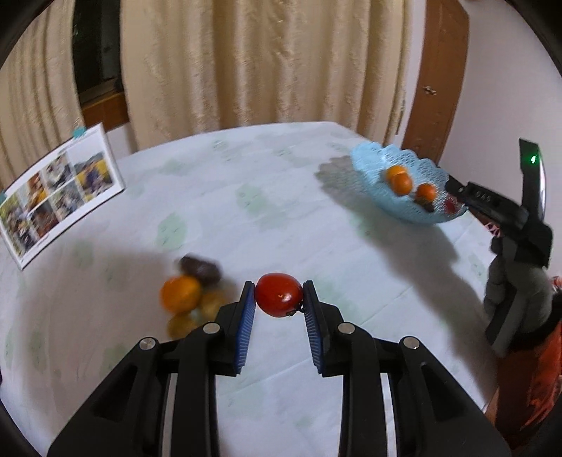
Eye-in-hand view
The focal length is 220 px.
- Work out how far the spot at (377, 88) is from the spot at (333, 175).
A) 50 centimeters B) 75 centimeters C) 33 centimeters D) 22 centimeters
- B
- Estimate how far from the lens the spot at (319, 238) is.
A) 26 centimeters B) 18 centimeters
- A
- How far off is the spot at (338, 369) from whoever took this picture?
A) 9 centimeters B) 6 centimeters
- B
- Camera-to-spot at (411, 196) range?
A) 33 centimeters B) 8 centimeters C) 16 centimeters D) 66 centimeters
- A
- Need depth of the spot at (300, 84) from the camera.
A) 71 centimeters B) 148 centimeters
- A
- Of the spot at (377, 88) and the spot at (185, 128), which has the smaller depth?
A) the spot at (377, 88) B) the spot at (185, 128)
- B
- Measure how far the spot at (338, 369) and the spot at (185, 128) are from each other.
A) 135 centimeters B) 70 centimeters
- B
